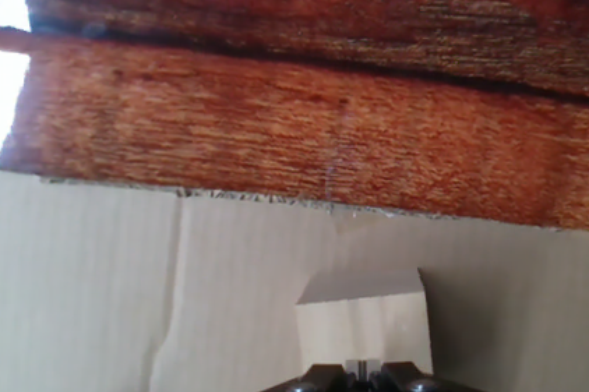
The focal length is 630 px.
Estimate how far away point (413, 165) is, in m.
0.341
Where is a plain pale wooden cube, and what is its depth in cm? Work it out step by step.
Position in the image: (362, 315)
Endpoints: (298, 326), (428, 320)
Size in the image = sqrt((428 - 298)**2 + (326 - 320)**2) = 130 px
Physical size ~ 5.8 cm
Depth = focal length * physical size / size in the image = 630 * 5.8 / 130 = 28.1 cm
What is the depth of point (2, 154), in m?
0.338
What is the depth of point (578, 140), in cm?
34.0
